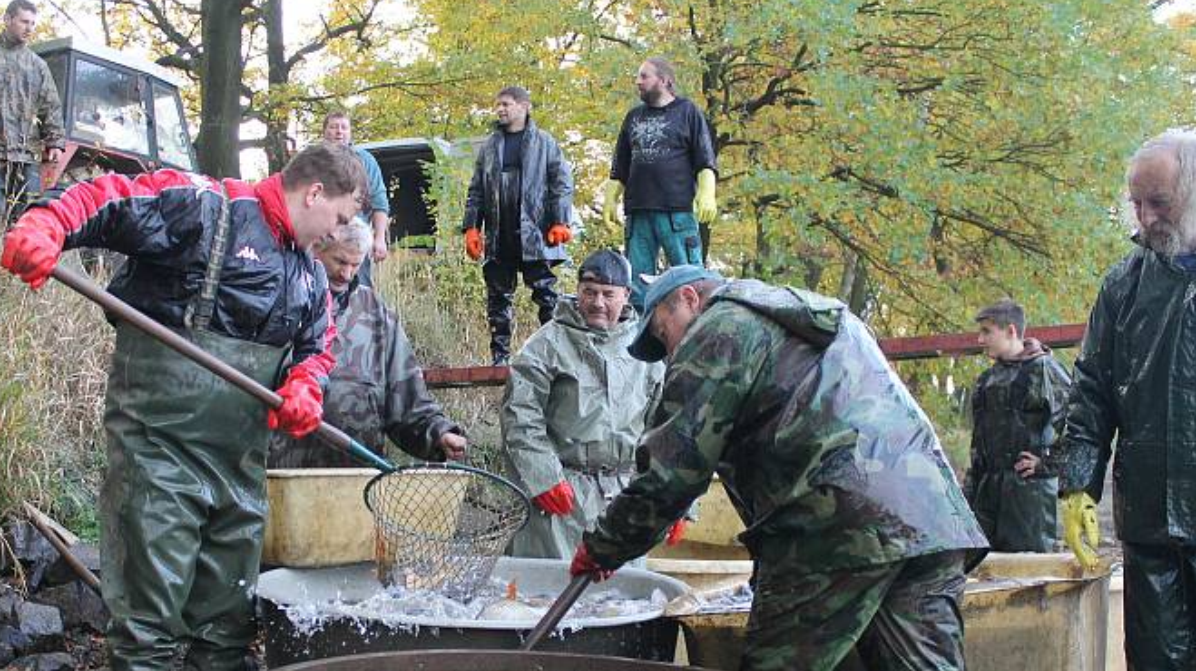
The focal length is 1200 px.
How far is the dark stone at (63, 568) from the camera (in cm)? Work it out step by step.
Endpoints: (43, 574), (100, 564)
Physical size ≈ 26.5 cm
Size in pixels = sqrt((100 - 43)^2 + (574 - 564)^2) = 58 px
Depth = focal length * physical size / size in pixels = 1200 * 26.5 / 58 = 548.3 cm
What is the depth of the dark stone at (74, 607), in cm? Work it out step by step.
Endpoints: (54, 585), (103, 632)
Physical size ≈ 31.3 cm
Size in pixels = sqrt((103 - 54)^2 + (632 - 585)^2) = 68 px
Depth = focal length * physical size / size in pixels = 1200 * 31.3 / 68 = 552.4 cm
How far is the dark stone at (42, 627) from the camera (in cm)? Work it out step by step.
Endpoints: (35, 602), (35, 652)
Physical size ≈ 21.6 cm
Size in pixels = 652 - 602 = 50 px
Depth = focal length * physical size / size in pixels = 1200 * 21.6 / 50 = 518.4 cm
